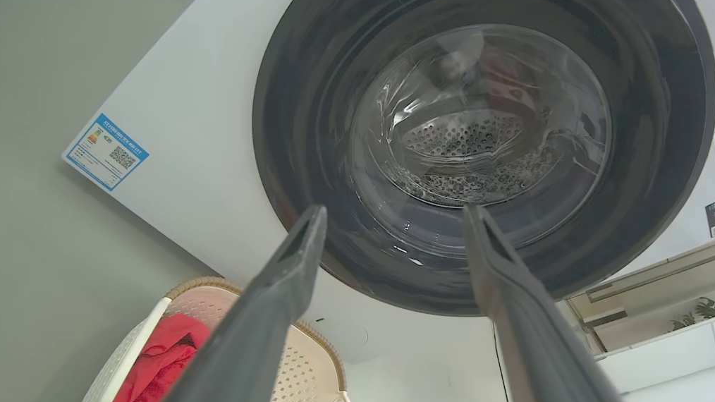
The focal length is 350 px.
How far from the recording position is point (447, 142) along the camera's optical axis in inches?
16.50

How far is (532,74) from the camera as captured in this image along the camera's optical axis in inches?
13.11

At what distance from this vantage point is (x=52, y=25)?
1.969 feet

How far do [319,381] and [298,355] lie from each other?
58mm

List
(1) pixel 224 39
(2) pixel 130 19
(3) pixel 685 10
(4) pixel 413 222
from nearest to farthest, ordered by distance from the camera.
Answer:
(3) pixel 685 10
(1) pixel 224 39
(4) pixel 413 222
(2) pixel 130 19

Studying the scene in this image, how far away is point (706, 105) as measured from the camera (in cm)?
27.8

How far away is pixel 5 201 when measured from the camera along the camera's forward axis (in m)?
0.445

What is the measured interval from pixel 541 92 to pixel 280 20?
0.893 ft

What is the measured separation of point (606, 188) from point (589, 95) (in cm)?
11.6

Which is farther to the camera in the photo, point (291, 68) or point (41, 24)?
point (41, 24)

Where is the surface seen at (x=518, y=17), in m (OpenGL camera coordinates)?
(0.144, 0.166, -0.295)

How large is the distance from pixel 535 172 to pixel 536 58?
0.483ft

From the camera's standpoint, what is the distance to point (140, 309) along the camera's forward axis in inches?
20.01

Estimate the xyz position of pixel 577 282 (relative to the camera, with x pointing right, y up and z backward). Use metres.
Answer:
(0.295, -0.110, -0.430)

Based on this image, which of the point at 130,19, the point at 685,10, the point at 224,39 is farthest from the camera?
the point at 130,19

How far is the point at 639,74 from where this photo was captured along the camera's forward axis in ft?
0.937

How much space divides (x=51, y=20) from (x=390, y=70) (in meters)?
0.630

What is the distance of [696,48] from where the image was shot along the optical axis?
10.00 inches

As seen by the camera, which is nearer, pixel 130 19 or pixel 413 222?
pixel 413 222

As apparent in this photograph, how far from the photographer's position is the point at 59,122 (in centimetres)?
54.1

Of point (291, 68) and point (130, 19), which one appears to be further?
point (130, 19)

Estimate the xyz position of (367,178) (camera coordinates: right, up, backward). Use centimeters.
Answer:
(1.3, 2.9, -43.6)

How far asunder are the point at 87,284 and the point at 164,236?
133 millimetres
